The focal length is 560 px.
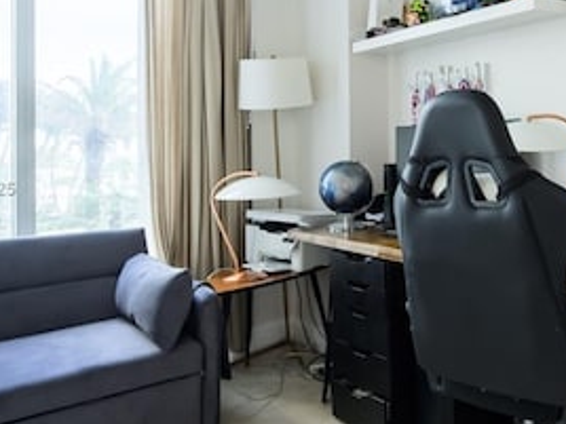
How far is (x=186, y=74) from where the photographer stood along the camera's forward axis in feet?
10.4

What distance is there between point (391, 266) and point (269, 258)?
36.3 inches

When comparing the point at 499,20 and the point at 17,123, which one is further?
the point at 17,123

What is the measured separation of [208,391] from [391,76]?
1868 mm

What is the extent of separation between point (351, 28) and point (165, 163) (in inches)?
47.8

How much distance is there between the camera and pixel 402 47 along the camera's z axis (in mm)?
2911

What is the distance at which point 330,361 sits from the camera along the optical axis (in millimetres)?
2544

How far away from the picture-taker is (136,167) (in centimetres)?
324

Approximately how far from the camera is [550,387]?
1299 mm

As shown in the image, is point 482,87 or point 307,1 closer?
point 482,87

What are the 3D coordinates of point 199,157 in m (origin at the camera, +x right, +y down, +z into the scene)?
(-0.41, -0.30, 3.22)

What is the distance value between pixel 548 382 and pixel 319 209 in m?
2.18

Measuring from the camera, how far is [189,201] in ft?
10.6

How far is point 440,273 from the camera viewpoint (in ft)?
4.75

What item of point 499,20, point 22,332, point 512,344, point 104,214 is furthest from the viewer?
point 104,214

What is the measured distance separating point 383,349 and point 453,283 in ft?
2.89

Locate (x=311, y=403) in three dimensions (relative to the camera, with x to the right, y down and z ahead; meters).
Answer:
(0.16, 0.90, 2.72)

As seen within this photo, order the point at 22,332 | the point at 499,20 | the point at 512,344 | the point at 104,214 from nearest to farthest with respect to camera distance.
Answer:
1. the point at 512,344
2. the point at 499,20
3. the point at 22,332
4. the point at 104,214

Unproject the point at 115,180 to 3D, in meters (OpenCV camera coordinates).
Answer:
(-0.82, -0.17, 3.20)

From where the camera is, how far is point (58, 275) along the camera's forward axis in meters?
2.74

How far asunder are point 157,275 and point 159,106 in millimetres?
1057

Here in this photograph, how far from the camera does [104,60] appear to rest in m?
3.16

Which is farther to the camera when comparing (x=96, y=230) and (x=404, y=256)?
(x=96, y=230)
